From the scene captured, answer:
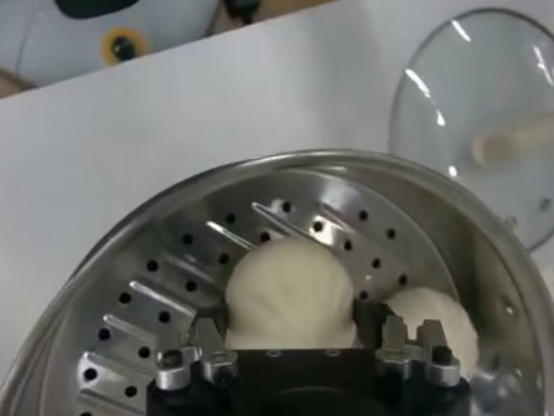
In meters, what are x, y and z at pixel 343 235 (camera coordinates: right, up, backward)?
(0.043, -0.018, -0.266)

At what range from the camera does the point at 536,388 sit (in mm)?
242

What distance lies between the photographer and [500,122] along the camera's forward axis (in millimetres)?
487

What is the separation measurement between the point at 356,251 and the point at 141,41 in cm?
75.9

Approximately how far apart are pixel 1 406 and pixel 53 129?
247 millimetres

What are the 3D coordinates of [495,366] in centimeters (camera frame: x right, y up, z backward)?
(14.3, -10.4, -26.5)

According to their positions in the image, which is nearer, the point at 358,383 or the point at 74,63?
the point at 358,383

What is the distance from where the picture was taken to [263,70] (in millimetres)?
402

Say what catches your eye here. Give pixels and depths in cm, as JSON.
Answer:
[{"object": "tray", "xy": [160, 292], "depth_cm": 23.6}]

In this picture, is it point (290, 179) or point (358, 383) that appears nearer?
point (358, 383)

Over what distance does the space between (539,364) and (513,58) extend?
1.294 feet

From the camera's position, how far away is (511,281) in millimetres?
232

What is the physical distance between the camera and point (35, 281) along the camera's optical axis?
1.125 ft

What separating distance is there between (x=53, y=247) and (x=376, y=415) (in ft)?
1.033

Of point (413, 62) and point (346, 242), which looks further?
point (413, 62)

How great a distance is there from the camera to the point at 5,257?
336 millimetres

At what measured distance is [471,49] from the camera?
47.4cm

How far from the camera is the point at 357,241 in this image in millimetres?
269
